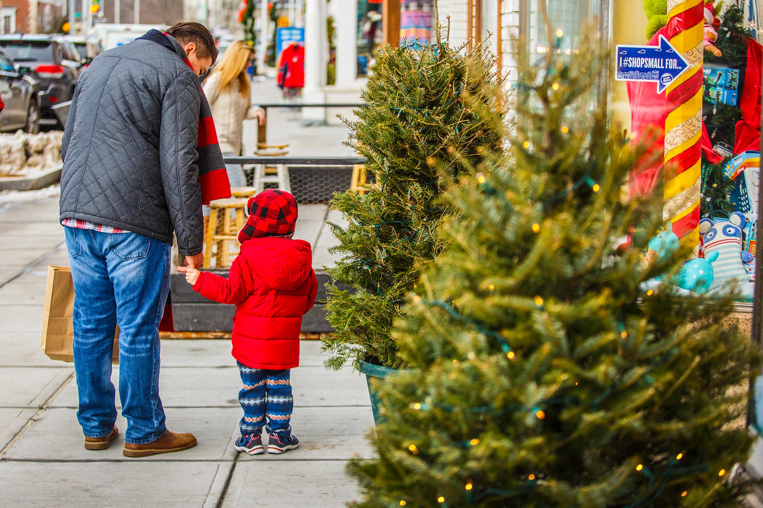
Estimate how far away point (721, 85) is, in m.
8.29
